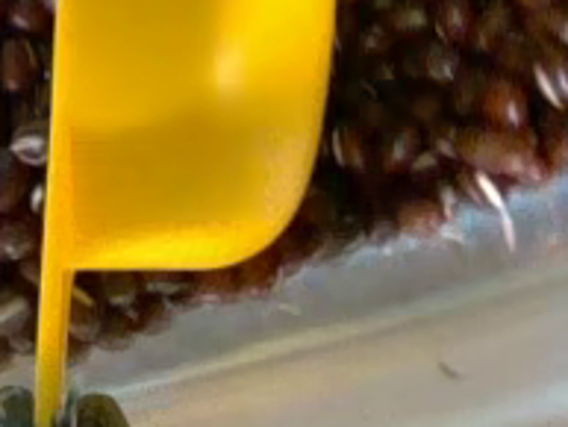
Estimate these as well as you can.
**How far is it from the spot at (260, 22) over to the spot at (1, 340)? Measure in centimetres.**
6.3 centimetres

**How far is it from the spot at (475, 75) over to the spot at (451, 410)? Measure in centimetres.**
7.0 centimetres

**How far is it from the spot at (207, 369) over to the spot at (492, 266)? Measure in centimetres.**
5.4 centimetres

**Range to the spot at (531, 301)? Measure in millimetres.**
161 millimetres

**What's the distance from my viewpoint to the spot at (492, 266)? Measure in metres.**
0.162 metres

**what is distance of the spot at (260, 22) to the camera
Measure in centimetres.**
10.8 centimetres

